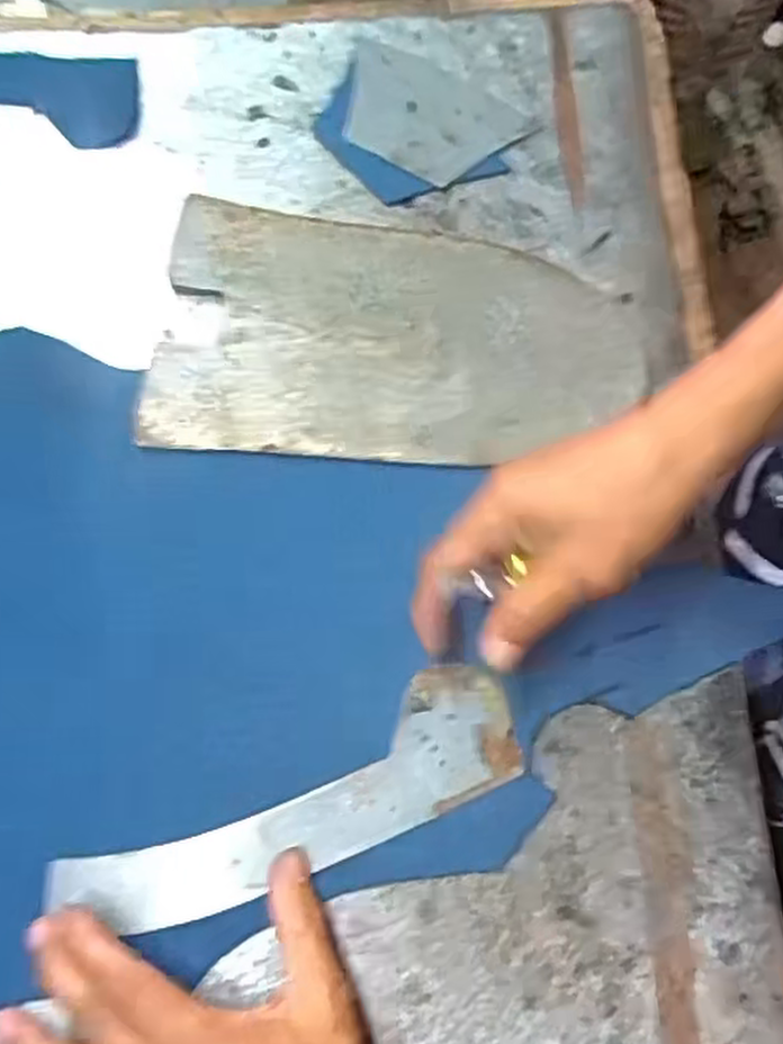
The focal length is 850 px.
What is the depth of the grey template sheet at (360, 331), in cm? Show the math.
Endpoints: (170, 318), (645, 394)
Physical span ≈ 26.0 cm
Span in pixels = sqrt((645 - 170)^2 + (394 - 318)^2) = 481 px
Depth = focal length * physical span / span in pixels = 850 * 26.0 / 481 = 45.9 cm
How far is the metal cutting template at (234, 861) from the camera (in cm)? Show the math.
Endpoints: (46, 911), (504, 683)
Physical span ≈ 23.5 cm
Span in pixels = sqrt((504 - 46)^2 + (911 - 683)^2) = 512 px
Depth = focal length * physical span / span in pixels = 850 * 23.5 / 512 = 39.0 cm
